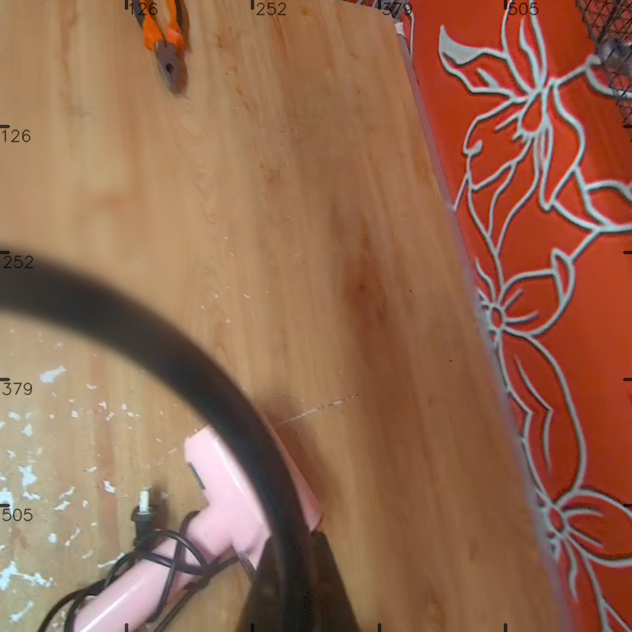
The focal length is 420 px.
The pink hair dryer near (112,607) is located 0.273 metres from the end effector's fingertips.
